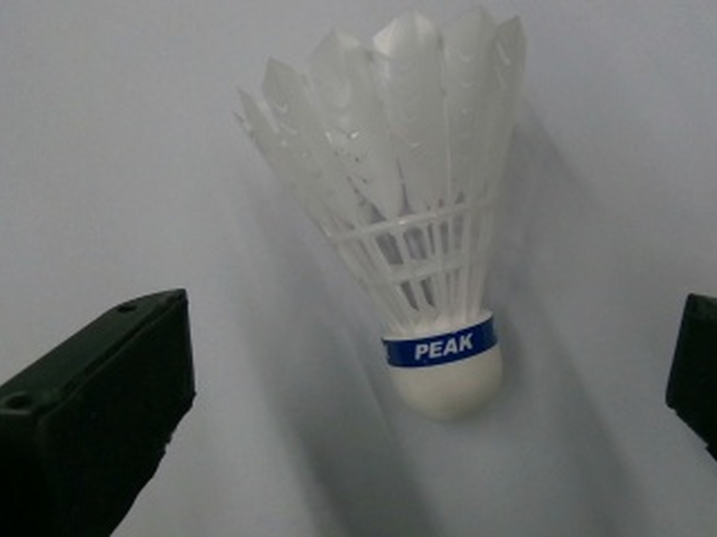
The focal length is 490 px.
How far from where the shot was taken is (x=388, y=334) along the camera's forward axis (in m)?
0.107

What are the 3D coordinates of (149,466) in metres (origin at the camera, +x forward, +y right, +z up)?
(0.070, -0.030, -0.028)

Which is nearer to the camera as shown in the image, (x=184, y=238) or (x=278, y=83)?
(x=278, y=83)

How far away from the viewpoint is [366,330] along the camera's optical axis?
0.410 feet

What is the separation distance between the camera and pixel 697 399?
78 mm

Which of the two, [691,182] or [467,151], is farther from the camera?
[691,182]

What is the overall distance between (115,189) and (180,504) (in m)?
0.087

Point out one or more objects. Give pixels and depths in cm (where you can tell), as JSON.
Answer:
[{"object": "blue band", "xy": [442, 347]}, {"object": "shuttlecock", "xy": [415, 202], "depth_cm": 9.0}]

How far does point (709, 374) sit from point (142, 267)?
0.131 meters

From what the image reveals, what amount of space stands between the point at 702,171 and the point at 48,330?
0.591ft

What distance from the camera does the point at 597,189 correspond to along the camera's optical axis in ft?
0.417

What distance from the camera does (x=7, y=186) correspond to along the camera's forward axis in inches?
5.72

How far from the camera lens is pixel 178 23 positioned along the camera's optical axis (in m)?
0.151

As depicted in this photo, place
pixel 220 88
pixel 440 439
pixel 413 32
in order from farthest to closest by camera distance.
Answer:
pixel 220 88 → pixel 440 439 → pixel 413 32

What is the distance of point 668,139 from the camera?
0.420 feet

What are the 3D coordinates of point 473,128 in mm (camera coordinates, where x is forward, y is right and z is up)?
(87, 21, 25)

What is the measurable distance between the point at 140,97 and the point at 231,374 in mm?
87

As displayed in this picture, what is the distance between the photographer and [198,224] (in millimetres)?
136
